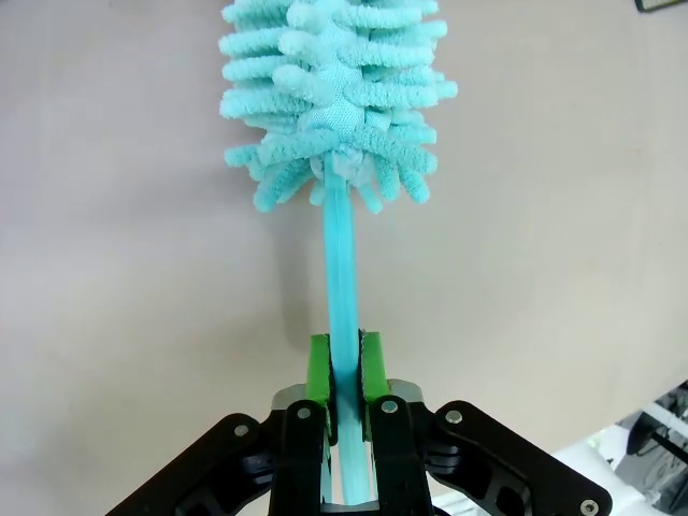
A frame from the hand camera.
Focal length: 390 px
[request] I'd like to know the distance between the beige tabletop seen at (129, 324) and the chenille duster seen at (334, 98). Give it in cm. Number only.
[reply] 17.3
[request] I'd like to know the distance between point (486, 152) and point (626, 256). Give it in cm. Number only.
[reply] 16.3
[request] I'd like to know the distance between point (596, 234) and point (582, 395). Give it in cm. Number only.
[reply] 14.1
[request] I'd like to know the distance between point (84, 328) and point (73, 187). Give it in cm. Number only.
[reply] 8.2
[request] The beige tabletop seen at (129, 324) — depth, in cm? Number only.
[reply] 19.9
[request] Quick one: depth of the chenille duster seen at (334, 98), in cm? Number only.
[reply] 10.4
